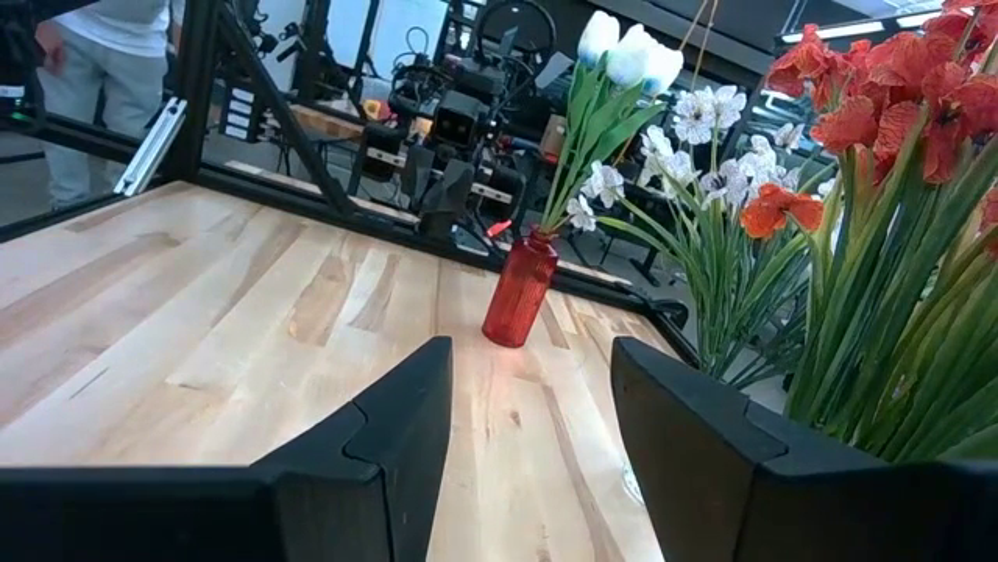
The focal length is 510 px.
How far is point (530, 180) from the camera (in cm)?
58.6
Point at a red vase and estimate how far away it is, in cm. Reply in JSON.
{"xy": [532, 259], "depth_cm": 53.4}
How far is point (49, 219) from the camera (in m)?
0.457
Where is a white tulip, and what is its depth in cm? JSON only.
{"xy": [629, 56], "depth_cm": 45.3}
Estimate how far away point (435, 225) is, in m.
0.746
